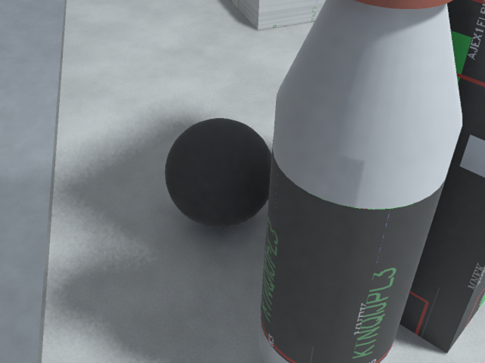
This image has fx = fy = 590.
From the camera, how far is the surface at 331,187?
A. 31.5 centimetres
B. 14.6 centimetres
-> B.
From the camera, how far is the ball seen at 219,172?
A. 35.8 centimetres
B. 54.1 centimetres
C. 23.7 centimetres
D. 15.6 centimetres
-> C.
From the camera, how far is the surface at 414,156?
A. 7.2 centimetres
B. 13.8 centimetres
C. 3.7 centimetres
-> B.
